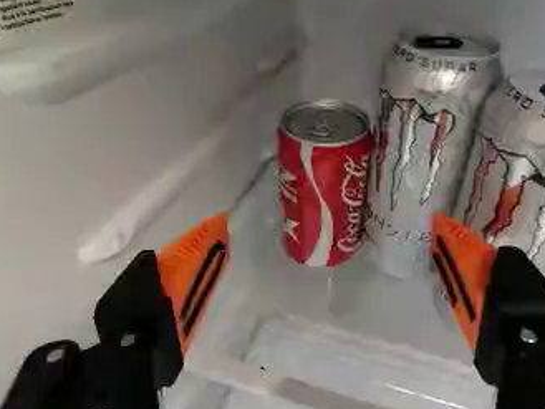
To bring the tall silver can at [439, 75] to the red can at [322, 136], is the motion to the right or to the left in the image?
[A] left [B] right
[A]
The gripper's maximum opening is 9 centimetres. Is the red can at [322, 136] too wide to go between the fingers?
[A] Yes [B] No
[B]
